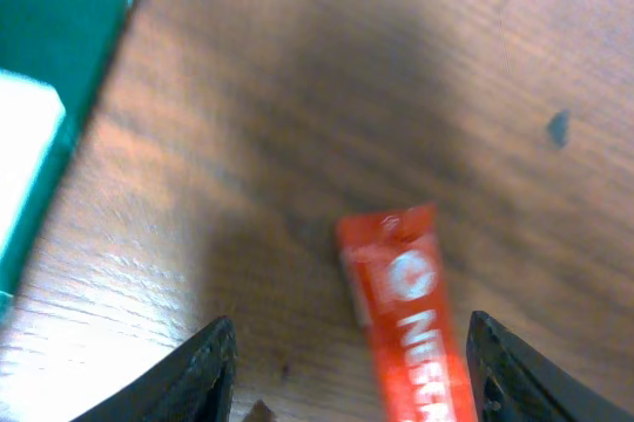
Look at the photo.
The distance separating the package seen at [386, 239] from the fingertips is 4 cm.
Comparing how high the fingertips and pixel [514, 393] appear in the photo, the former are higher.
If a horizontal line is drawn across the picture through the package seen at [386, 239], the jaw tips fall below it.
